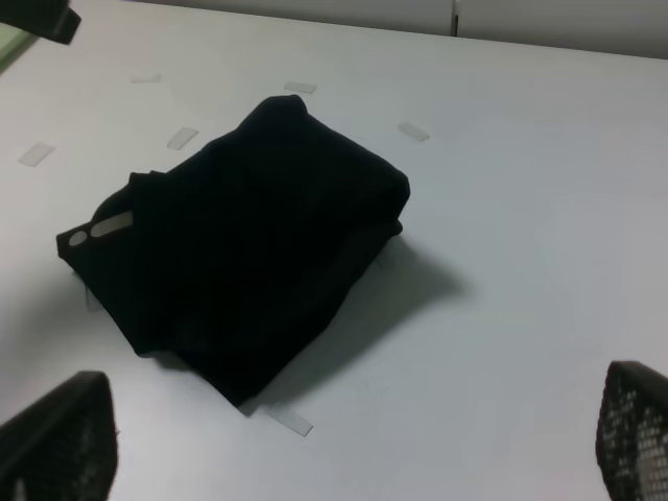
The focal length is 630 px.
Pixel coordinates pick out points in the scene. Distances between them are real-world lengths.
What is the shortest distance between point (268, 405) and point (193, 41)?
1.535ft

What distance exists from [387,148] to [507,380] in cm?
24.8

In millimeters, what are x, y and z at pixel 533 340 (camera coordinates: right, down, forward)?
(138, 59, 432)

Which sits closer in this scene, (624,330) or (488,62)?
(624,330)

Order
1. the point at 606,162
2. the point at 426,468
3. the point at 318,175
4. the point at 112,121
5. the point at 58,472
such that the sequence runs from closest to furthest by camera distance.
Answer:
the point at 58,472 < the point at 426,468 < the point at 318,175 < the point at 606,162 < the point at 112,121

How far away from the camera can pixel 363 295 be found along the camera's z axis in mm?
466

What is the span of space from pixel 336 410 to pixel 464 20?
0.465 metres

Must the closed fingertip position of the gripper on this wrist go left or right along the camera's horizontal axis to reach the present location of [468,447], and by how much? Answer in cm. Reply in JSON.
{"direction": "right", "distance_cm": 7.9}

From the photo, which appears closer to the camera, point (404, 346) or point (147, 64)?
point (404, 346)

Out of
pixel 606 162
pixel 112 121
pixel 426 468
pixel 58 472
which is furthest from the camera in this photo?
pixel 112 121

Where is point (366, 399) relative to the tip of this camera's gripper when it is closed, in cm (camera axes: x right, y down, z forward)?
(1.8, 6.4, 29.2)

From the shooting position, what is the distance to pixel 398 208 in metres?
0.436

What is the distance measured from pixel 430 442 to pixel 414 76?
0.390 metres

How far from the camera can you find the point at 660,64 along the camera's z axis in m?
0.625

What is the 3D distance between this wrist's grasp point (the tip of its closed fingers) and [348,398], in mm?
300

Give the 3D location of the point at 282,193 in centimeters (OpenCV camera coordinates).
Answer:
(-3.5, -4.3, 44.3)

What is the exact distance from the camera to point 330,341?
0.442 meters

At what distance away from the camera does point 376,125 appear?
595 mm

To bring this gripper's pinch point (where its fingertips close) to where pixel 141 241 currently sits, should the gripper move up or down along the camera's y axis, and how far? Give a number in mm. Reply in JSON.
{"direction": "up", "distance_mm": 40}

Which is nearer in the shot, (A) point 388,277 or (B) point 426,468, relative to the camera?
(B) point 426,468

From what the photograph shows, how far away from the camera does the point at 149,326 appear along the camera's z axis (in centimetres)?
44.5

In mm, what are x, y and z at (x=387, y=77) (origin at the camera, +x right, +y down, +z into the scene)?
(57, -180, 644)

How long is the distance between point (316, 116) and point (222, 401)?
307 mm

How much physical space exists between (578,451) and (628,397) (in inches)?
11.92

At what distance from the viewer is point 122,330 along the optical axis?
1.484 feet

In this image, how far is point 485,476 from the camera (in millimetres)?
374

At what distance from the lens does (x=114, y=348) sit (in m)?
0.451
